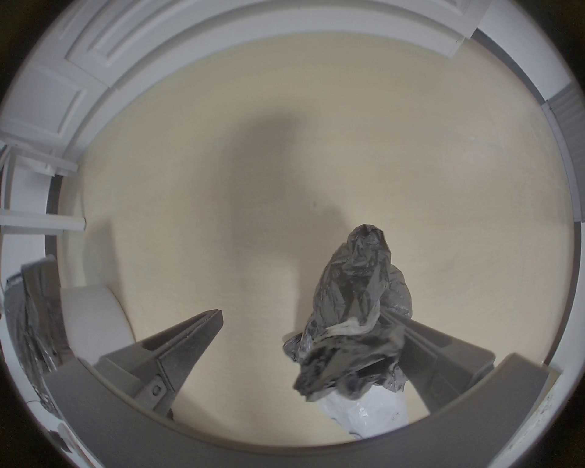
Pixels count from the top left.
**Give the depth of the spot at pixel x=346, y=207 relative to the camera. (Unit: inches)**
5.8 in

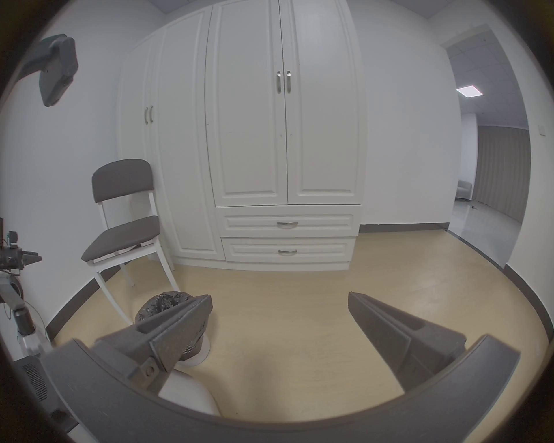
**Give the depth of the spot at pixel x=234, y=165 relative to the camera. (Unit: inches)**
27.9 in

